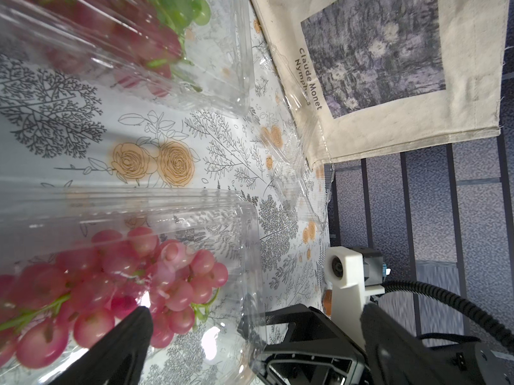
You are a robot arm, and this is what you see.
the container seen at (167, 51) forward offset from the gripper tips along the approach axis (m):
0.10
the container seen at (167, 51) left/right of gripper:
left
